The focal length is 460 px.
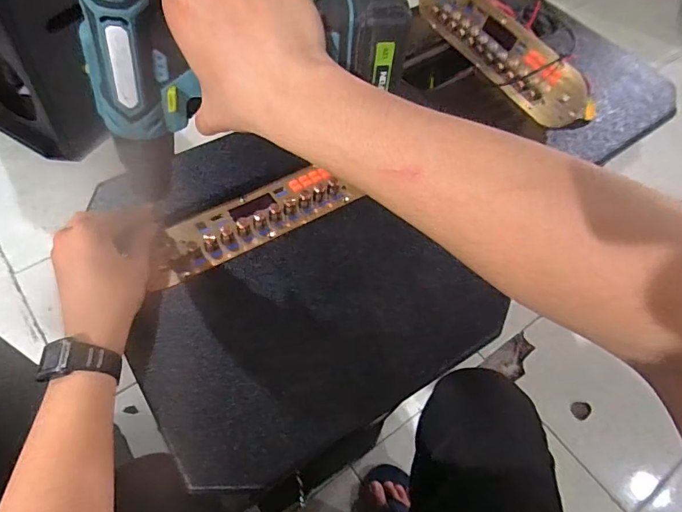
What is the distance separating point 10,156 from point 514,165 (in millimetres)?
1358

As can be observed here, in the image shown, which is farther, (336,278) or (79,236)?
(336,278)

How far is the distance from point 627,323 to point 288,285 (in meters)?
0.290

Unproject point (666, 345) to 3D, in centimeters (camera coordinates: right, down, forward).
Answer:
(13.2, 3.8, 20.3)

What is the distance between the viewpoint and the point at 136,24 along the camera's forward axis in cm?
27.9

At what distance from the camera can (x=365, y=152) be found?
246 mm

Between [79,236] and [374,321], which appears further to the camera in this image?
[374,321]

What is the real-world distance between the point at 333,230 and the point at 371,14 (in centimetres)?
24.2

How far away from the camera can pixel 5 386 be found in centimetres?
40.0

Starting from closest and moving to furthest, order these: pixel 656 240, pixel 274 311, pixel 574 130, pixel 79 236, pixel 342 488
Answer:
pixel 656 240 → pixel 79 236 → pixel 274 311 → pixel 574 130 → pixel 342 488

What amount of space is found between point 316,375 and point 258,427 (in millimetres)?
67

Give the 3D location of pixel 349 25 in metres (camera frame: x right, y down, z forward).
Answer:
(0.003, -0.139, 0.288)

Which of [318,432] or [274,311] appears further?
[274,311]

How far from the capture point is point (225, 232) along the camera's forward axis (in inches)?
18.19

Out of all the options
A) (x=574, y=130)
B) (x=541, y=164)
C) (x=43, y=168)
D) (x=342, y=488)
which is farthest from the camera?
(x=43, y=168)

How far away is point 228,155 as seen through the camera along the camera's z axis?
51.9 centimetres

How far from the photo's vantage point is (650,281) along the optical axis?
199 mm

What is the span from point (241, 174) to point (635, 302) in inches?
16.15

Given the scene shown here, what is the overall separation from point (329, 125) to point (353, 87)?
0.025 m

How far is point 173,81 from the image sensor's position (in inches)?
12.44

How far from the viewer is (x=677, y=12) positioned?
1.812 m

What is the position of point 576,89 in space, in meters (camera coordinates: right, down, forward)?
(0.264, -0.188, 0.569)

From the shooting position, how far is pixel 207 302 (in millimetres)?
421
